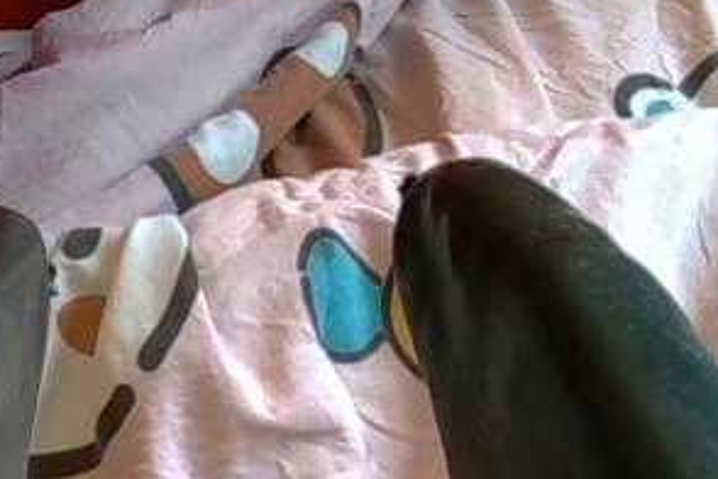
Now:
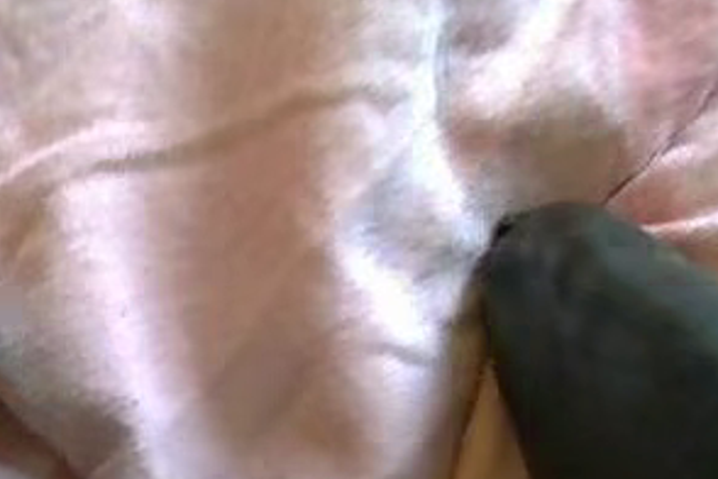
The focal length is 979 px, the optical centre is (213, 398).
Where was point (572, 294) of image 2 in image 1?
on the gripper
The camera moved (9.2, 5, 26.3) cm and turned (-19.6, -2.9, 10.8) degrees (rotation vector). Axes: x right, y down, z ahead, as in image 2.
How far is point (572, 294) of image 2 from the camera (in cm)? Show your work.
Match in image 1: it moves with the camera, so can't triangulate
Estimated depth ~ 8.3 cm
